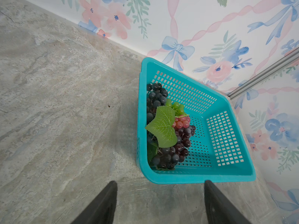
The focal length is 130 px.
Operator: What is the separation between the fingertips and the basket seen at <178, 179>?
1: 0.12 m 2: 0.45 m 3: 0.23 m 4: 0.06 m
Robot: 1: 0.12 m
